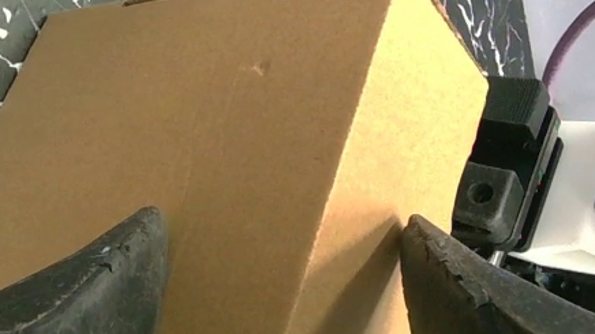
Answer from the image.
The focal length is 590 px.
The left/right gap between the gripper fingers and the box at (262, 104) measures 0.4 centimeters to the left.
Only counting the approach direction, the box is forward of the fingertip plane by 1.9 centimeters.
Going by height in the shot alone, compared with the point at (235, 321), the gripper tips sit higher.
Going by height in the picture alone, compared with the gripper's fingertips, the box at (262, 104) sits higher.
